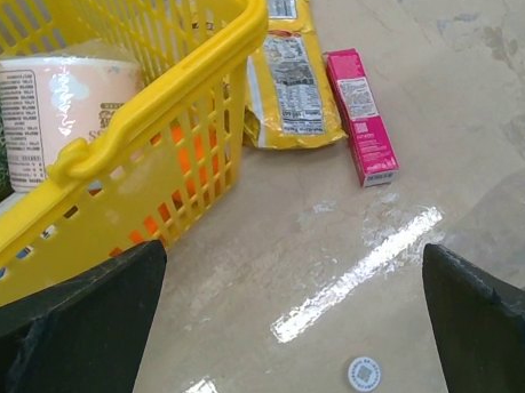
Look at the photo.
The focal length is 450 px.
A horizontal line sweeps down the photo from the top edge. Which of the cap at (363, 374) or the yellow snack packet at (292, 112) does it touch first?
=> The yellow snack packet
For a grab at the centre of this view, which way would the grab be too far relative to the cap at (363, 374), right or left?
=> Left
